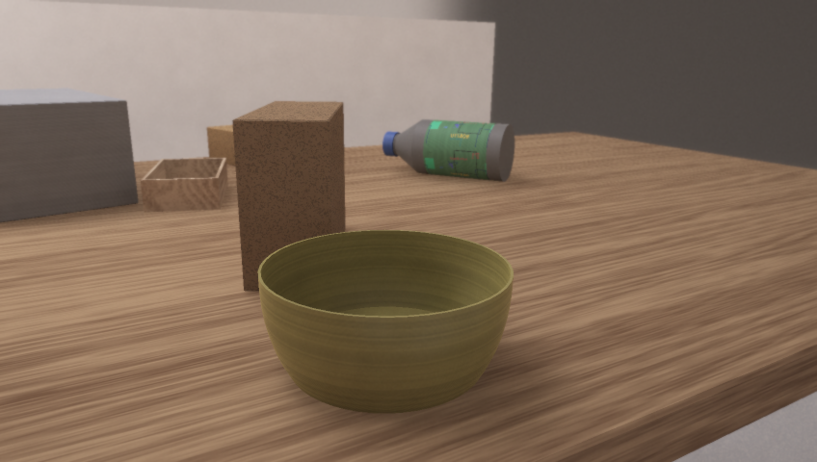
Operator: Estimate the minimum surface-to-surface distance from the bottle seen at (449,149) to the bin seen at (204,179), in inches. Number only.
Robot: 7.3
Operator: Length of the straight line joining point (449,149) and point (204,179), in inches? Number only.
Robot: 10.6
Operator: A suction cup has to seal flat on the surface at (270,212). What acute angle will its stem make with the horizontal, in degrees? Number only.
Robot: 0
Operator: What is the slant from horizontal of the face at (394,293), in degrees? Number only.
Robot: 70
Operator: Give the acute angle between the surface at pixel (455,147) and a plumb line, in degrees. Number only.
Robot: 12
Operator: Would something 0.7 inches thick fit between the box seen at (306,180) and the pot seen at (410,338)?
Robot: yes
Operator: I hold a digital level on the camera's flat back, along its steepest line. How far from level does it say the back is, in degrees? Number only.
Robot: 74
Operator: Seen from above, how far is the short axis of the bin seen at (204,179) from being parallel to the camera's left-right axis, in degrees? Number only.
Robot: 13
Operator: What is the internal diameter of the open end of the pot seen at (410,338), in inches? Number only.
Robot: 4.4
